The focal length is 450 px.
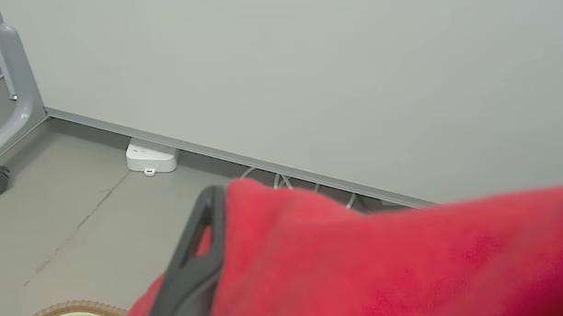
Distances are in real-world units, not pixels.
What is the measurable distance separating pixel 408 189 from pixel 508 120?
0.171m

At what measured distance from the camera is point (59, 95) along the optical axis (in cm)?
79.1

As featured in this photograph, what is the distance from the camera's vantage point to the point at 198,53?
648 mm

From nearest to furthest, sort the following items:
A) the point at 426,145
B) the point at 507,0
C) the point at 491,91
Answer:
1. the point at 507,0
2. the point at 491,91
3. the point at 426,145

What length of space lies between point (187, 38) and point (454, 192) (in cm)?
44.4

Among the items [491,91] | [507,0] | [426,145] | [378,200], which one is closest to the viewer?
[507,0]

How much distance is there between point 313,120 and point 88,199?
413 mm

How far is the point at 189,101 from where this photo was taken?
0.710m

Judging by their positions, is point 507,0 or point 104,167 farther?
point 104,167

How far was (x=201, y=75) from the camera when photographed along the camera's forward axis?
2.201 feet

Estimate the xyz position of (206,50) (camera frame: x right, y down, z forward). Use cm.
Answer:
(-10.9, -15.3, 64.1)

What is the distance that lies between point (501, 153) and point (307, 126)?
25.8 cm

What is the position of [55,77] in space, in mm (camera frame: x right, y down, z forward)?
(-402, -144, 763)

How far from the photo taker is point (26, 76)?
2.539 ft

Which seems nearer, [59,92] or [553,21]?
[553,21]

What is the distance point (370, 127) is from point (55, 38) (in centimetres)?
52.1

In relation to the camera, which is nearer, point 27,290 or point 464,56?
point 464,56

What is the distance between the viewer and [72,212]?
0.729 meters

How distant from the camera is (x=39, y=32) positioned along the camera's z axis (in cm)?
70.9

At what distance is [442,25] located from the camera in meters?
0.533

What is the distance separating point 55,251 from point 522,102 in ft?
2.235

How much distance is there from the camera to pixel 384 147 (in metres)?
0.660

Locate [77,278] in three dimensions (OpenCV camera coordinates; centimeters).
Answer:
(-30.4, 18.0, 63.3)
